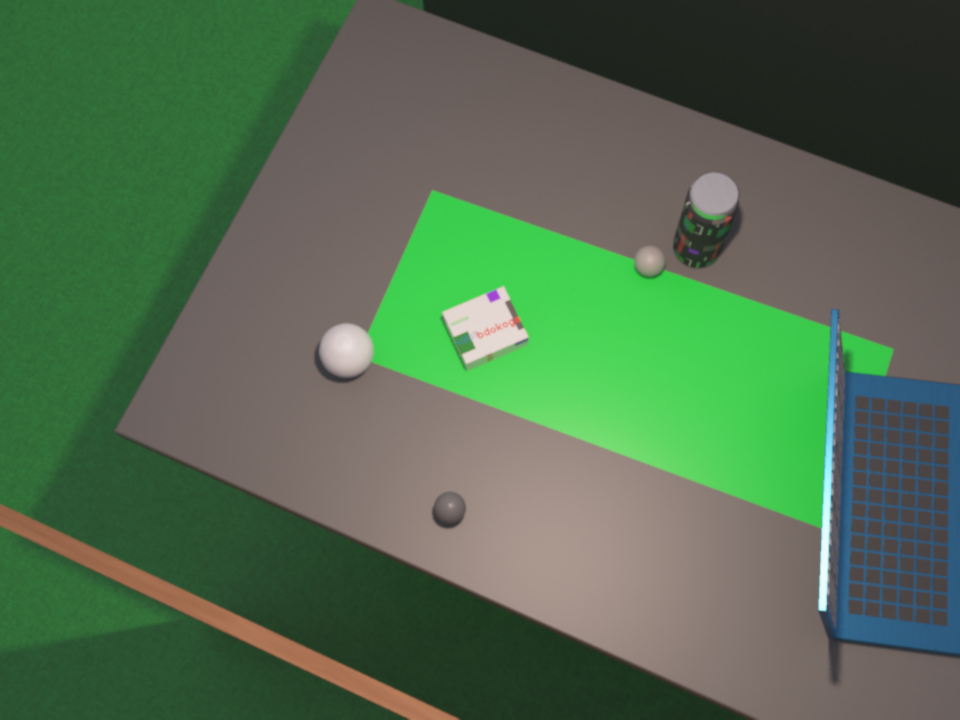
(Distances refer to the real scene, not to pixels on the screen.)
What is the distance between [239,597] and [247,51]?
3.873ft

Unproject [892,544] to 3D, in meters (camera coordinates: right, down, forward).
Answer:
(0.481, 0.215, 1.394)

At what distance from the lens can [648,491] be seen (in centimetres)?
143.7

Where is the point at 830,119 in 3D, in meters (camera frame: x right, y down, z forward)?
(0.526, -0.361, 1.797)

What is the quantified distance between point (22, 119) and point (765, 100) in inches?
63.26

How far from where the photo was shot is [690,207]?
1407 mm

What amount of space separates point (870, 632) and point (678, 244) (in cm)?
51.4

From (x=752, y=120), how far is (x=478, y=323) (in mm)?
679

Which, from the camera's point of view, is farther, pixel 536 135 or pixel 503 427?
pixel 536 135

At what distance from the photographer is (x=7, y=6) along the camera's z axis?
2.67m

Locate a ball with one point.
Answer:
(649,261)

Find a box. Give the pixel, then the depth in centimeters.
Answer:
[485,328], 147.9 centimeters

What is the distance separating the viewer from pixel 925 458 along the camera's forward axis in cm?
142.6

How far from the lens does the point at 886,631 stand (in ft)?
4.47

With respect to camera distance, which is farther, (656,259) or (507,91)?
(507,91)

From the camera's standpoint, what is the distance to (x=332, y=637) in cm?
219.5

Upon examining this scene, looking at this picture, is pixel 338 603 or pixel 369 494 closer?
pixel 369 494

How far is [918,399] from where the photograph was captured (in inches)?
57.13

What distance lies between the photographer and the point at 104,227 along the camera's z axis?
8.136ft
